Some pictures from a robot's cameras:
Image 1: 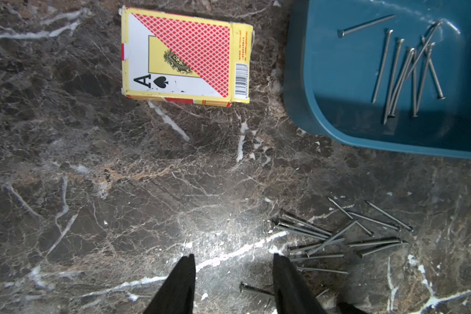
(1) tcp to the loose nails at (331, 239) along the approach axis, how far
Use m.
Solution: In the gripper's forward direction, the gap from the tips to the loose nails at (331, 239) measures 0.090 m.
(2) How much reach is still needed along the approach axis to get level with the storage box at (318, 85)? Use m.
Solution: Measured along the approach axis, the fingertips are short of the storage box at (318, 85) by 0.146 m.
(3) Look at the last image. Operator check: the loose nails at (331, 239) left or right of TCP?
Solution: Horizontally, the loose nails at (331, 239) is offset from the gripper to the right.
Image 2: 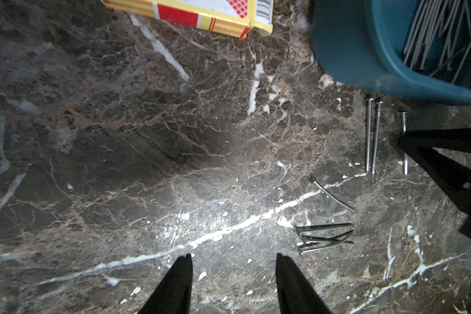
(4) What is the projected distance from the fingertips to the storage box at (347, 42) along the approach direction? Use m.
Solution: Along where the gripper points, the separation between its tips and the storage box at (347, 42) is 0.075 m.
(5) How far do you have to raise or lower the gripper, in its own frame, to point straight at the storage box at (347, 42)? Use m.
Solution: Measured in the wrist cam image, the storage box at (347, 42)'s vertical distance from the end effector's aim line is 0.097 m up.
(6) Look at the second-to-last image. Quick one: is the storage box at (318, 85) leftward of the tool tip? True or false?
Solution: false
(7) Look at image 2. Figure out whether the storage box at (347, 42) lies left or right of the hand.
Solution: To line up with the storage box at (347, 42), the gripper must shift right.
